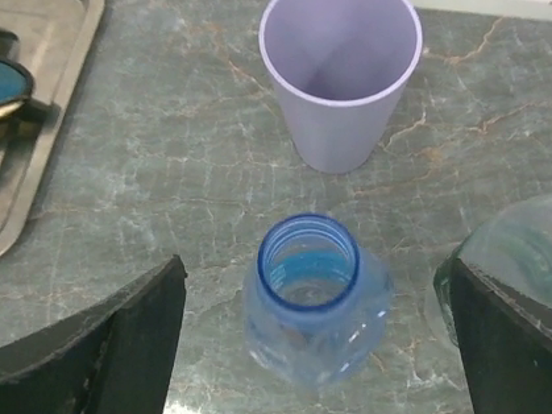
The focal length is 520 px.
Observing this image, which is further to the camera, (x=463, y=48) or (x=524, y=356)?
(x=463, y=48)

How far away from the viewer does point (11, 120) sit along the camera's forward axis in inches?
16.41

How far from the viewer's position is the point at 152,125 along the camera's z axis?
0.409 metres

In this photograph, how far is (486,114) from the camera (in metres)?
0.390

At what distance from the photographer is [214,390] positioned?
34.2 centimetres

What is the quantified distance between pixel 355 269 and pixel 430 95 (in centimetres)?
29.3

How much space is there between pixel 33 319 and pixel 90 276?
0.046m

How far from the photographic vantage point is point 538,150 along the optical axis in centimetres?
37.7

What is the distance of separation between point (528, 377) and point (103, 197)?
0.350 metres

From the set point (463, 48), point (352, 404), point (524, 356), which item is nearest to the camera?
point (524, 356)

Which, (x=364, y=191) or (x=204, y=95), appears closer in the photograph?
(x=364, y=191)

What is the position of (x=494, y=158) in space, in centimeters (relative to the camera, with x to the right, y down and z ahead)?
(16.6, -3.7, 37.8)

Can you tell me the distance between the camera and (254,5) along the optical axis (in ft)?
1.437

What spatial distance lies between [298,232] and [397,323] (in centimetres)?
21.4

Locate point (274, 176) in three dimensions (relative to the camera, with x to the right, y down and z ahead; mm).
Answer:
(0, -23, 387)

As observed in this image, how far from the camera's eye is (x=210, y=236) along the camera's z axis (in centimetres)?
37.6

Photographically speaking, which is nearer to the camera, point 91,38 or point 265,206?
point 265,206

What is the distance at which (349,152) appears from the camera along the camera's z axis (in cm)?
33.6

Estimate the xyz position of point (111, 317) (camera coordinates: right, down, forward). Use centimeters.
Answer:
(-3.2, 2.2, 10.5)

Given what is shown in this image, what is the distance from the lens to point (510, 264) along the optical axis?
196 millimetres

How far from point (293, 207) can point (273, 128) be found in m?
0.066

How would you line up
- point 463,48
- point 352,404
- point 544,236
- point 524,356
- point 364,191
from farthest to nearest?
point 463,48, point 364,191, point 352,404, point 544,236, point 524,356

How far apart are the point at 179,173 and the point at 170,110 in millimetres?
55
